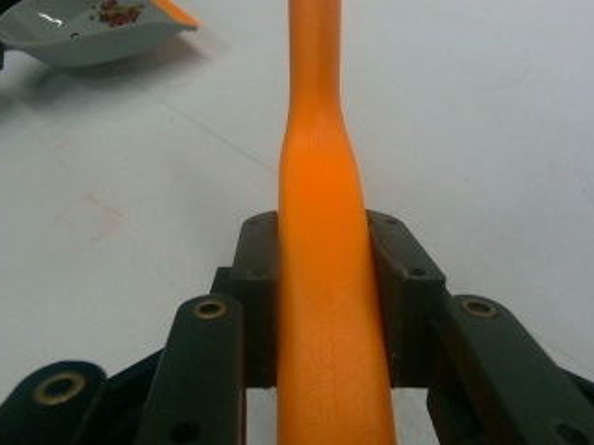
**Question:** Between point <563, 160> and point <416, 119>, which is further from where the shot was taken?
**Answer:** Point <416, 119>

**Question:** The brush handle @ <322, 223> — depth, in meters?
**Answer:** 0.095 m

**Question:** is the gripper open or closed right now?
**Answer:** it's closed around an orange handle.

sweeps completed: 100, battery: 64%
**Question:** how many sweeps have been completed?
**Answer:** 100 sweeps

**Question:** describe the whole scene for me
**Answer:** a long orange handle sits between two dark gripper fingers over a pale, lightly marked surface. at the top left there's a grey scoop, like a dustpan, with an orange edge and some small reddish and brown bits in it.

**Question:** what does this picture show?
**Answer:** a black gripper is holding an orange handle above a white surface, with part of a grey dustpan-like scoop in the corner.

